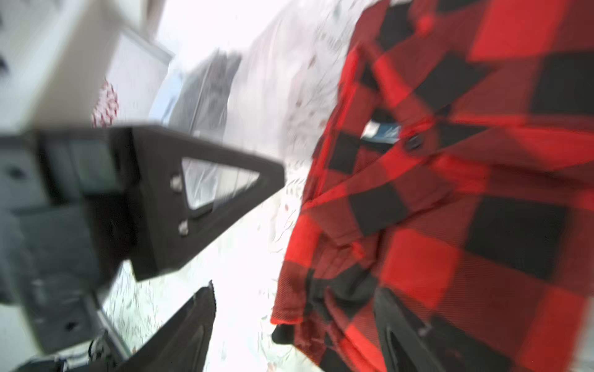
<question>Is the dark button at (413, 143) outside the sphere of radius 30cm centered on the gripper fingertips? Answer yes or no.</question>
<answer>no</answer>
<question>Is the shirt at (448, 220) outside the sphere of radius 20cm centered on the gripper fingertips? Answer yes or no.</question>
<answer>no</answer>
